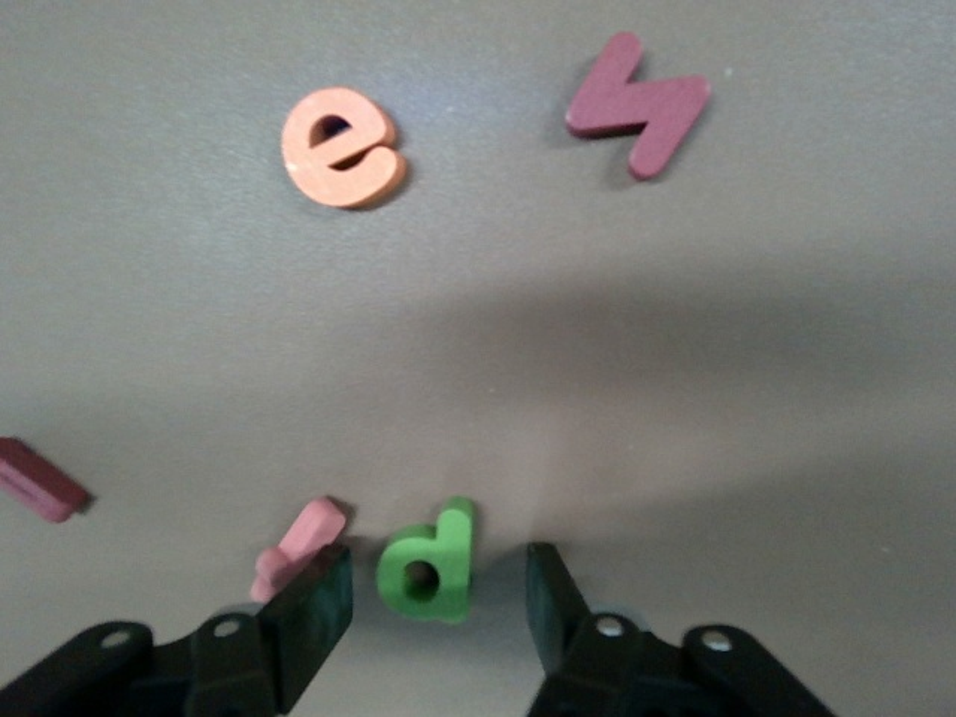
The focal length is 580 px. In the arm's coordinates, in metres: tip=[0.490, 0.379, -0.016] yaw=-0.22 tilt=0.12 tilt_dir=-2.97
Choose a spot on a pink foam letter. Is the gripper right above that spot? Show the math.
Pink foam letter: at (295, 544)
Going straight down, the gripper lands at: (443, 571)
Gap right in the image ≈ -0.036 m
Gap up in the image ≈ 0.014 m
Image right, in the arm's axes = (cos(yaw), sin(yaw)) = (cos(-0.22), sin(-0.22)) = (0.976, -0.218)
Image up, in the arm's axes = (-sin(yaw), cos(yaw)) = (0.218, 0.976)
Move = gap right · image right + gap up · image up = -0.036 · (0.976, -0.218) + 0.014 · (0.218, 0.976) = (-0.032, 0.022) m
Target = tip + move = (0.490, 0.379) + (-0.032, 0.022) = (0.458, 0.401) m
Length of the move = √((-0.032)² + 0.022²) = 0.039 m
Lined up (within 0.02 m)? 0.039 ≥ 0.02, so no
